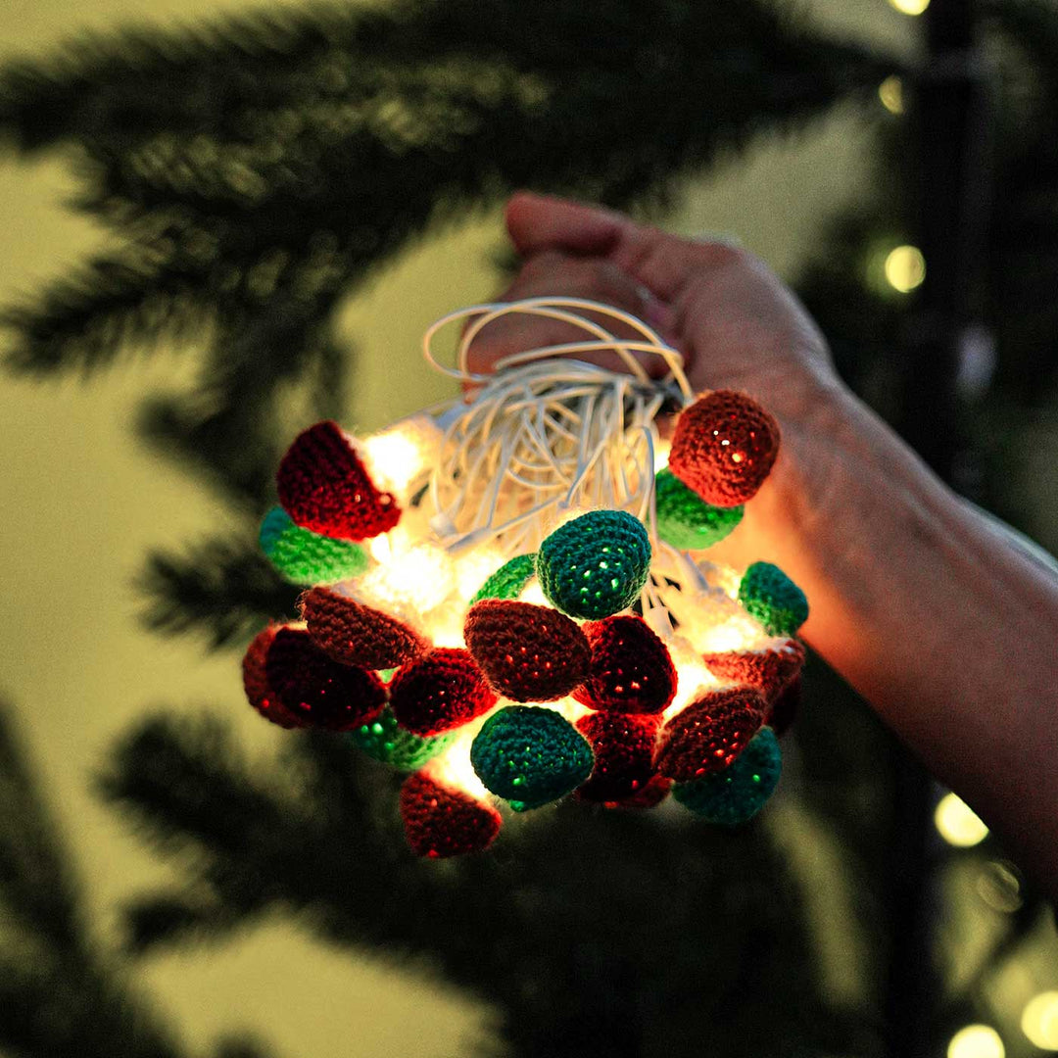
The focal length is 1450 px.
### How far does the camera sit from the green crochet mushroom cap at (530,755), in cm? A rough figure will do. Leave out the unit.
37

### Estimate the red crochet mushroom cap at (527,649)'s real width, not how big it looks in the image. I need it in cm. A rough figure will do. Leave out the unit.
3

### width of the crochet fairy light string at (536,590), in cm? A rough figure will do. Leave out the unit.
15

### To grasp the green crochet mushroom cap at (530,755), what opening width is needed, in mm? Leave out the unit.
32

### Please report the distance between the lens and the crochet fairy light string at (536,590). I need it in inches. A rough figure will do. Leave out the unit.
15

